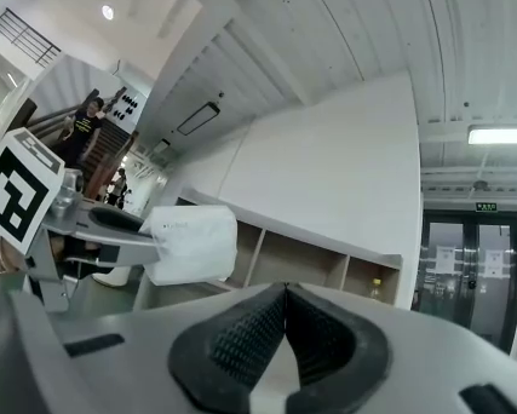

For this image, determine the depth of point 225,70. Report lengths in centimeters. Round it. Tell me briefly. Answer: About 187 cm.
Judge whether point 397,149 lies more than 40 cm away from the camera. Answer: Yes
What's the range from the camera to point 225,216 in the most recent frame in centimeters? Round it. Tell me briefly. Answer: Somewhere near 21 cm.
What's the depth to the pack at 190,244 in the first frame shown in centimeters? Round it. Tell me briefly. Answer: Looks like 19 cm.
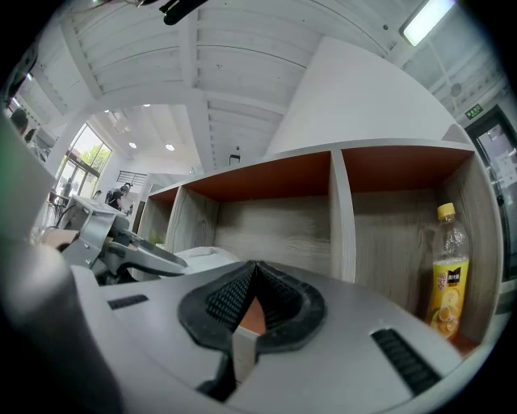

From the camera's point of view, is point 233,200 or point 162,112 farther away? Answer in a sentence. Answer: Point 162,112 is deeper.
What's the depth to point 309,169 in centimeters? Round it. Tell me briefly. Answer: Maybe 16 cm.
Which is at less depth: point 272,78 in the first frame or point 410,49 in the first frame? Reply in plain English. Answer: Point 410,49 in the first frame, by the look of it.
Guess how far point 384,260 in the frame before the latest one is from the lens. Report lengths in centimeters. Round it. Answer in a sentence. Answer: I'd estimate 60 cm.
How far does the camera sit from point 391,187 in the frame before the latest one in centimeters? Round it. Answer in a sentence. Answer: I'd say 84 cm.
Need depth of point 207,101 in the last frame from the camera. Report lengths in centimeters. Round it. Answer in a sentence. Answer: Point 207,101 in the last frame sits about 138 cm away.
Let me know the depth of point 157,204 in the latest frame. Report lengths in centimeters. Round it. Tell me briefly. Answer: Depth: 44 cm.
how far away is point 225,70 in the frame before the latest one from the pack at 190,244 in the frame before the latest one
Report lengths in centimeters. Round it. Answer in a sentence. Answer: It comes to 237 cm.
